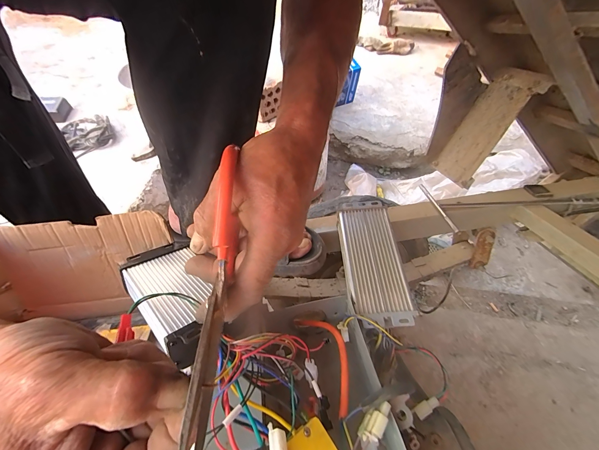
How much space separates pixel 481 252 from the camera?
58.8cm

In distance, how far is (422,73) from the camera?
144.6 centimetres

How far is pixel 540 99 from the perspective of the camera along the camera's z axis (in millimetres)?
607

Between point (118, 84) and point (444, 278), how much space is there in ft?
5.557

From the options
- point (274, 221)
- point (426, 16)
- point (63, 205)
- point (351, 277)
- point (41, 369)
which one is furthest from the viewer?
point (426, 16)

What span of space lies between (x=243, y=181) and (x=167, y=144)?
0.164 metres

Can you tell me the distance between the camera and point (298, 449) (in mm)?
234

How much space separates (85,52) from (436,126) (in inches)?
70.02

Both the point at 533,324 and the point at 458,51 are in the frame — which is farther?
the point at 533,324

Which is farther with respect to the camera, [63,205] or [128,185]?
[128,185]

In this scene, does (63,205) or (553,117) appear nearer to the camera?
(63,205)

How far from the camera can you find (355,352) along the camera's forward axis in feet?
1.200

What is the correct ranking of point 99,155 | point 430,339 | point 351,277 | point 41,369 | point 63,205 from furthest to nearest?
point 99,155
point 430,339
point 63,205
point 351,277
point 41,369

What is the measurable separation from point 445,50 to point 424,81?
0.399 m

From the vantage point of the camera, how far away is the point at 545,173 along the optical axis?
1.244 m

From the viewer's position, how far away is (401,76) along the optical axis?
142.3cm

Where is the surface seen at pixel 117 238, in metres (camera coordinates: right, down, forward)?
(-0.255, 0.019, 0.389)

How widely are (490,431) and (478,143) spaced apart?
0.744 meters

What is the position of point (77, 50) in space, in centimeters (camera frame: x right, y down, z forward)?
(-113.3, -88.7, 142.0)

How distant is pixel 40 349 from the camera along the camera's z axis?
121 mm

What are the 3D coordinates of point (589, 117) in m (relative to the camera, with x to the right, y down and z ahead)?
(0.482, -0.179, 0.462)

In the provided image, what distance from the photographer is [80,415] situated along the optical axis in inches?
4.40

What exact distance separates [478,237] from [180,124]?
57.4cm
